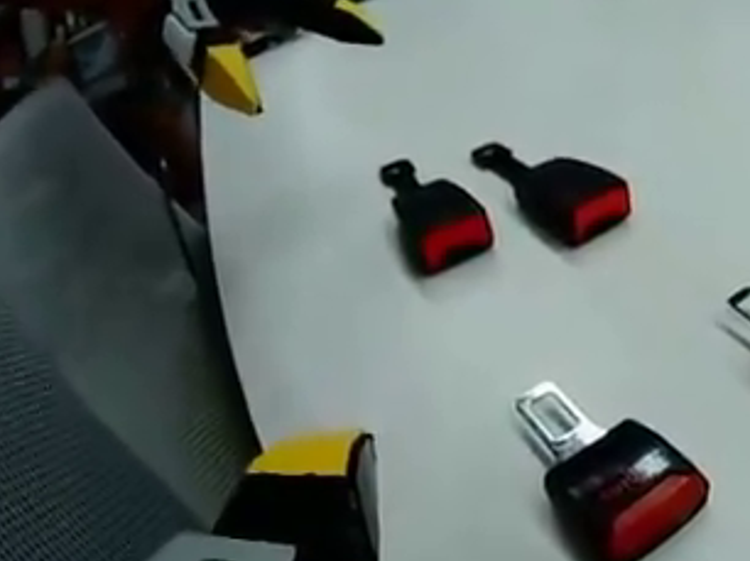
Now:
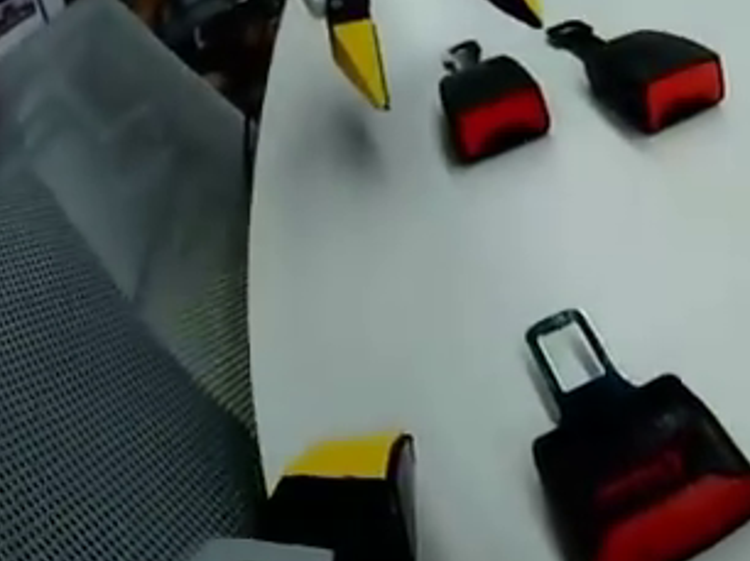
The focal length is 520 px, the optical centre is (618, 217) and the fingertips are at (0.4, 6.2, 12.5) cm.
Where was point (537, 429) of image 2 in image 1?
[542, 469]
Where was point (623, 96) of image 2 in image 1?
[549, 215]
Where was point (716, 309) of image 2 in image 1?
[647, 374]
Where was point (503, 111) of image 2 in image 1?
[455, 232]
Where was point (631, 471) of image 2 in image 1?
[619, 481]
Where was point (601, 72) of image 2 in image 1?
[529, 194]
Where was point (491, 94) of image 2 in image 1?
[443, 217]
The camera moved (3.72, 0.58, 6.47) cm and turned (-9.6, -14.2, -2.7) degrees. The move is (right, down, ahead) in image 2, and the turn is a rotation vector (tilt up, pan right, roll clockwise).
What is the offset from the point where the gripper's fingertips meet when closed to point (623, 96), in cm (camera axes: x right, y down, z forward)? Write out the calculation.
In image 1: (549, 215)
Lens distortion: small
Without the rotation = (549, 215) rotated by (9.6, 14.2, 2.7) degrees = (681, 126)
Parallax in x = 681 - 623 = 58 px
Pixels from centre = 681 - 618 = 63 px
Depth = (focal length * move right - pixels from centre * move ahead) / parallax = (520 * 3.72 - 63 * 6.47) / 58 = (1934.4 - 407.61) / 58 = 1526.79 / 58 = 26.3 cm
Right of the camera = (x - centre x) * depth / focal length = (623 - 618) * 26.3 / 520 = 0.3 cm
Down from the camera = (y - centre y) * depth / focal length = (96 - 217) * 26.3 / 520 = -6.1 cm
From the fingertips = (right, down, depth) - fingertips = (0.3, -6.1, 26.3) - (0.4, 6.2, 12.5) = (-0.1, -12.3, 13.8) cm
Between the fingers? no
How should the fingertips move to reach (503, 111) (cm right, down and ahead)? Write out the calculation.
In image 1: (455, 232)
Lens distortion: small
Without the rotation = (455, 232) rotated by (9.6, 14.2, 2.7) degrees = (590, 141)
Parallax in x = 590 - 503 = 87 px
Pixels from centre = 590 - 618 = -28 px
Depth = (focal length * move right - pixels from centre * move ahead) / parallax = (520 * 3.72 - (-28) * 6.47) / 87 = (1934.4 - (-181.16)) / 87 = 2115.56 / 87 = 24.3 cm
Right of the camera ~ -5.6 cm
Down from the camera ~ -5.1 cm
From the fingertips = (right, down, depth) - fingertips = (-5.6, -5.1, 24.3) - (0.4, 6.2, 12.5) = (-6.0, -11.3, 11.8) cm
Between the fingers? no
